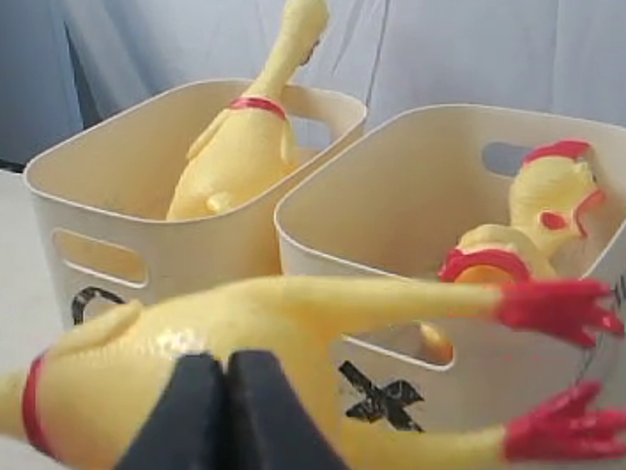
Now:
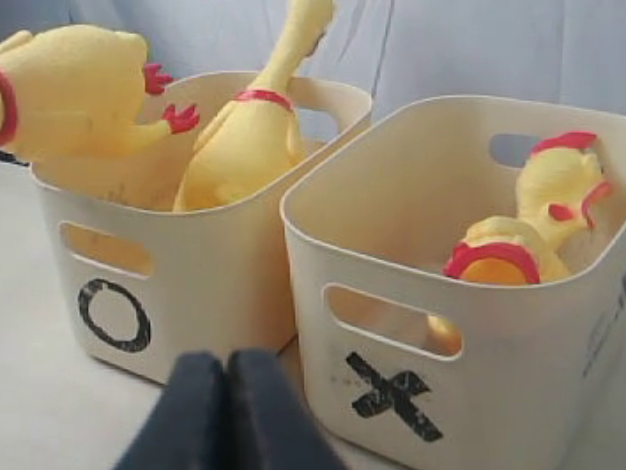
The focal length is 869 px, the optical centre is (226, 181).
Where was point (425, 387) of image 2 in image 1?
[418, 397]
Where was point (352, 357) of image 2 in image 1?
[346, 366]
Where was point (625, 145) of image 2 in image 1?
[617, 155]
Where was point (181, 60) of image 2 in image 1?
[175, 68]
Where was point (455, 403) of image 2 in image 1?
[448, 412]
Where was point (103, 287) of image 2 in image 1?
[96, 295]
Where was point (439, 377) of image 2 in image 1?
[432, 386]
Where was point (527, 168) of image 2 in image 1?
[520, 177]
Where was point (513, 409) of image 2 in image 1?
[506, 418]
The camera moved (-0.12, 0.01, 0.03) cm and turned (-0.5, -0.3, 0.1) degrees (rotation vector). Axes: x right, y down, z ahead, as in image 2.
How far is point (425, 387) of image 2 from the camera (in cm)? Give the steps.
In image 1: (418, 397)
Lens distortion: small
With the camera's turn undone = (418, 397) rotated by (0.5, 0.3, -0.1) degrees = (423, 389)
Shift in x = 423 - 425 = -2 px, too small to triangulate
Estimated depth ≈ 45.6 cm
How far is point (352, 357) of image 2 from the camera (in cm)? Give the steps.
In image 1: (346, 366)
Lens distortion: small
With the camera's turn undone = (346, 366) rotated by (0.5, 0.3, -0.1) degrees = (351, 358)
Shift in x = 351 - 352 = -1 px, too small to triangulate
Estimated depth ≈ 47.8 cm
